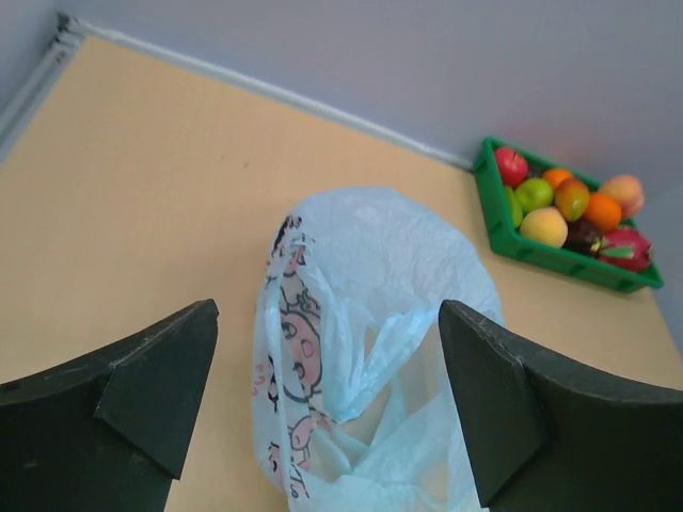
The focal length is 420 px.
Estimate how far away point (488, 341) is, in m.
0.103
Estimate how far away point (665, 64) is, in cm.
66.1
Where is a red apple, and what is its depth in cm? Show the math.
Location: (513, 168)
Edges: (506, 146), (518, 183)
Apparent span = √((518 − 506)² + (183 − 146)²) = 39 px
Actual span ≈ 7.4 cm
Depth = focal length × actual span ÷ apparent span = 420 × 7.4 ÷ 39 = 79.7 cm
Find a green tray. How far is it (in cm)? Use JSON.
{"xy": [506, 242], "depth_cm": 67.9}
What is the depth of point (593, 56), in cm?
65.1
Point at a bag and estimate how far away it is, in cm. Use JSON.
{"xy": [401, 445], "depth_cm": 41.9}
